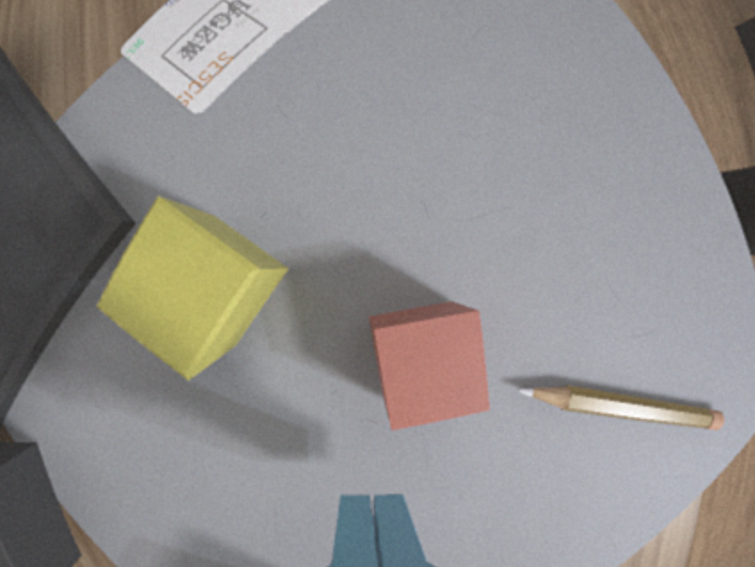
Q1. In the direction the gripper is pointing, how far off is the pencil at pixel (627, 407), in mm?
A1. 15 mm or so.

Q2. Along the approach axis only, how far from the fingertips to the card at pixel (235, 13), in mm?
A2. 29 mm from the fingertips.

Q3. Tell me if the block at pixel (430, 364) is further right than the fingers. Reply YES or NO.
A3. YES

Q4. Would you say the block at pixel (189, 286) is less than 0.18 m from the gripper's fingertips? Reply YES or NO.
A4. YES

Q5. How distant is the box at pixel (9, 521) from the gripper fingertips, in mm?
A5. That's about 151 mm.

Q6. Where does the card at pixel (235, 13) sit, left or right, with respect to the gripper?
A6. Left!

